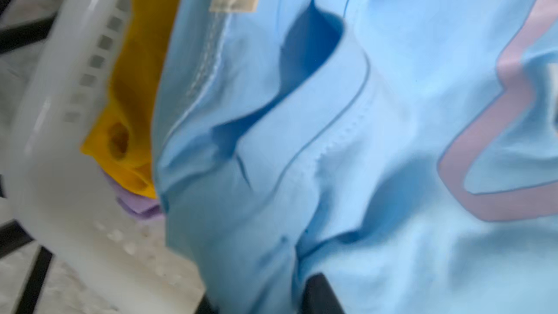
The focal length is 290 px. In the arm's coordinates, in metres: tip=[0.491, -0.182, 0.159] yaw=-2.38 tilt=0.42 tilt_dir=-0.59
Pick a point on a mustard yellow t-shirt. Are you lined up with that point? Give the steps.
Mustard yellow t-shirt: at (115, 144)
Spot straight below the gripper: (287, 172)
Offset right in the image ~ -0.088 m
Offset up in the image ~ 0.033 m
Image right, in the arm's axes = (cos(yaw), sin(yaw)) = (cos(-2.38), sin(-2.38)) = (-0.724, -0.690)
Image up, in the arm's axes = (-sin(yaw), cos(yaw)) = (0.690, -0.724)
Move = offset right * image right + offset up * image up = -0.088 * (-0.724, -0.690) + 0.033 * (0.690, -0.724) = (0.086, 0.037) m
Goal = tip + move = (0.491, -0.182) + (0.086, 0.037) = (0.577, -0.145) m
Length of the move = sqrt(0.086**2 + 0.037**2) = 0.094 m
Lined up (within 0.02 m)? 0.094 >= 0.02, so no
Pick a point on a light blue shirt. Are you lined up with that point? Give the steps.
Light blue shirt: at (482, 0)
Spot straight below the gripper: (287, 172)
Offset right in the image ~ 0.090 m
Offset up in the image ~ 0.097 m
Image right, in the arm's axes = (cos(yaw), sin(yaw)) = (cos(-2.38), sin(-2.38)) = (-0.724, -0.690)
Image up, in the arm's axes = (-sin(yaw), cos(yaw)) = (0.690, -0.724)
Move = offset right * image right + offset up * image up = 0.090 * (-0.724, -0.690) + 0.097 * (0.690, -0.724) = (0.002, -0.132) m
Goal = tip + move = (0.491, -0.182) + (0.002, -0.132) = (0.493, -0.314) m
Length of the move = sqrt(0.002**2 + (-0.132)**2) = 0.132 m
Lined up (within 0.02 m)? 0.132 >= 0.02, so no
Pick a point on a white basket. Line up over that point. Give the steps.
White basket: at (61, 196)
Spot straight below the gripper: (287, 172)
Offset right in the image ~ -0.115 m
Offset up in the image ~ 0.009 m, after correcting for the viewing angle (in raw pixels, the point is below the landing spot)
Image right, in the arm's axes = (cos(yaw), sin(yaw)) = (cos(-2.38), sin(-2.38)) = (-0.724, -0.690)
Image up, in the arm's axes = (-sin(yaw), cos(yaw)) = (0.690, -0.724)
Move = offset right * image right + offset up * image up = -0.115 * (-0.724, -0.690) + 0.009 * (0.690, -0.724) = (0.089, 0.073) m
Goal = tip + move = (0.491, -0.182) + (0.089, 0.073) = (0.580, -0.109) m
Length of the move = sqrt(0.089**2 + 0.073**2) = 0.115 m
Lined up already (within 0.02 m)? 0.115 >= 0.02, so no
